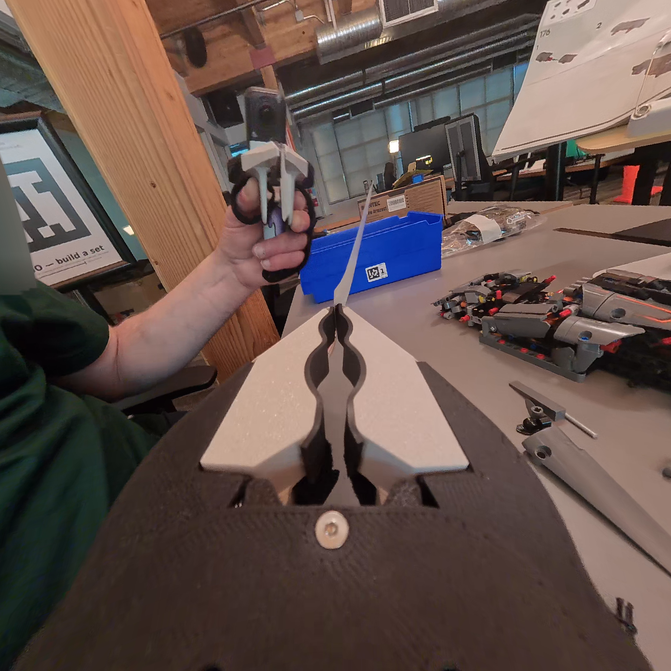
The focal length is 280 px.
Query: What's the camera depth reading for the blue bin seen at [381, 254]? Tell me briefly.
Result: Close to 0.542 m.
Query: Give an estimate of the distance between the grey table seen at [454, 363] and the blue bin seen at [381, 254]. Tell me briefly.
Result: About 0.309 m.
Query: Estimate depth: the long grey panel seen at [581, 472]. Tell me briefly.
Result: I'd say 0.163 m.
Query: camera to the part-built Lego car seen at [562, 319] longer than camera to the open instruction booklet seen at [588, 65]? Return a boolean.
Result: false
Query: Compute the depth of the wooden post seen at [127, 145] in camera coordinates. Tell me briefly.
Result: It's about 0.560 m away.
Query: How far does the grey table seen at [454, 363] lie from the point of view of this shot? Tell me briefly.
Result: Close to 0.298 m.
Query: Camera-to-point [634, 292] range? Tell me briefly.
Result: I'd estimate 0.217 m.
Query: I'm checking: point [505, 11] further than 2 m from the camera? Return a boolean.
Result: true
